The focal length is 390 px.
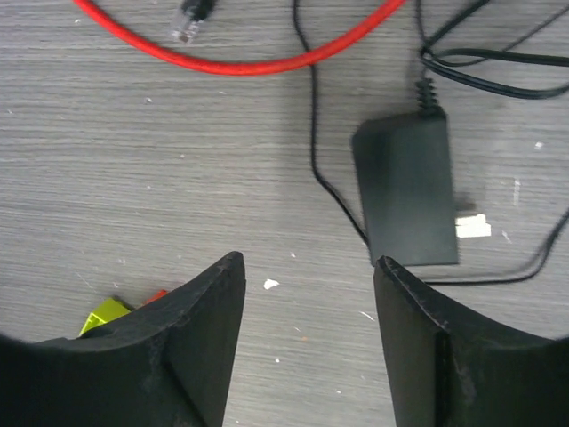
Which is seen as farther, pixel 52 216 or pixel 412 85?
pixel 52 216

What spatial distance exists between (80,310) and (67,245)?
0.182ft

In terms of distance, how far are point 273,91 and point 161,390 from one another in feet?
0.54

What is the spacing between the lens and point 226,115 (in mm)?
215

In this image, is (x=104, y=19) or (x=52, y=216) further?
(x=52, y=216)

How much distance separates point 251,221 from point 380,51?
0.389ft

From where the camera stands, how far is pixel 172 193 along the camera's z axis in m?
0.24

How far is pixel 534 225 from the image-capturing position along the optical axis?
0.635 ft

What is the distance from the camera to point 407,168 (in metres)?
0.17

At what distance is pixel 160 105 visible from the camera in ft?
0.73

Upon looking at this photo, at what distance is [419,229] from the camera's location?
179mm

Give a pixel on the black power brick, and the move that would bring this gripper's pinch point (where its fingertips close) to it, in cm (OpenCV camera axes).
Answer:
(408, 191), offset (4.8, -3.0, 2.5)

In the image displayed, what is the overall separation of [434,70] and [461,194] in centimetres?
6.5

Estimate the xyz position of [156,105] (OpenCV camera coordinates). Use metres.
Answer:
(-0.071, -0.061, 0.224)

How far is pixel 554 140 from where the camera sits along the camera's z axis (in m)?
0.18

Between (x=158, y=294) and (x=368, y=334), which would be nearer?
(x=368, y=334)

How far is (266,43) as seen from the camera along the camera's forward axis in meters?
0.20

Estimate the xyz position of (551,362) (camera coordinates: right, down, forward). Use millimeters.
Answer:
(31, 17, 41)
